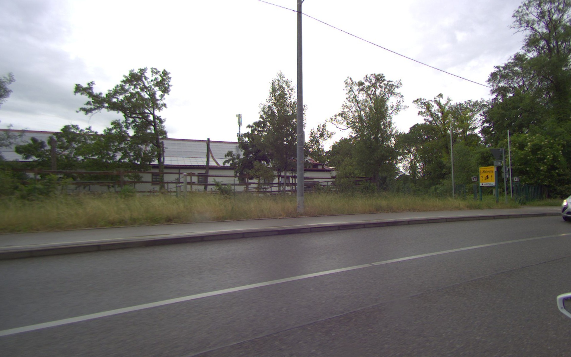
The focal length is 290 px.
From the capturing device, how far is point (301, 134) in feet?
39.8

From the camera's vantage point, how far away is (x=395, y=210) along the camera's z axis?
13.8 m

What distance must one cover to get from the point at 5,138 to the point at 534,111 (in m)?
51.6

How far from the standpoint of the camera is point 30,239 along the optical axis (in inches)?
243

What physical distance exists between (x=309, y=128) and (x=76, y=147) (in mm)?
31785

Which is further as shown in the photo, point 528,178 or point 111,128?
point 111,128

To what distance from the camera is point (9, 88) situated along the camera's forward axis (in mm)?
13102

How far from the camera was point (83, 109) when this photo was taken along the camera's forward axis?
116 feet

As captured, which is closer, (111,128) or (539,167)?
(539,167)

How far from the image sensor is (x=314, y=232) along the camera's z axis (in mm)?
7937

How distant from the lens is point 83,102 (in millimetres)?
35722

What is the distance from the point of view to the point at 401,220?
32.8 feet

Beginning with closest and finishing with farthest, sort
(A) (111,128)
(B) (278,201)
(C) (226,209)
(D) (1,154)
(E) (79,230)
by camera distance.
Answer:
1. (E) (79,230)
2. (C) (226,209)
3. (B) (278,201)
4. (D) (1,154)
5. (A) (111,128)

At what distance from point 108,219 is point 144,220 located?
3.22 ft

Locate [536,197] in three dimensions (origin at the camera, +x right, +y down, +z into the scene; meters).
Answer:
(21.21, 1.34, 24.91)

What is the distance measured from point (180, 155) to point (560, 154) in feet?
165

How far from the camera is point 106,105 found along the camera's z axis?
36166 millimetres

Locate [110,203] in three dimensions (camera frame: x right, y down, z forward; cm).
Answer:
(-587, 74, 971)

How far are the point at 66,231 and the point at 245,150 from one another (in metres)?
26.9

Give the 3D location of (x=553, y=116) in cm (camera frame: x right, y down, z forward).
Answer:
(2784, -641, 3063)

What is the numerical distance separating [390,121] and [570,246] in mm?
15335

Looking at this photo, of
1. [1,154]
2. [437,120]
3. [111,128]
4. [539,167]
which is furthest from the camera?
[437,120]

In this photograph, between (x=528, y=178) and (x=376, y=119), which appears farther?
(x=528, y=178)
